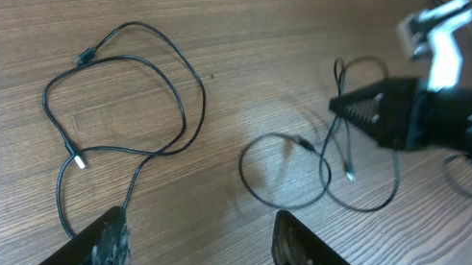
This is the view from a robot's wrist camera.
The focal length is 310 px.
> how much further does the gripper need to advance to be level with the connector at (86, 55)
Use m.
0.272 m
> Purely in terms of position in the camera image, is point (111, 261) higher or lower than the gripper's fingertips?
lower
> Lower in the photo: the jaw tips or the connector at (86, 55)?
the jaw tips
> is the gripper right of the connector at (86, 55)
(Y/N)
Y
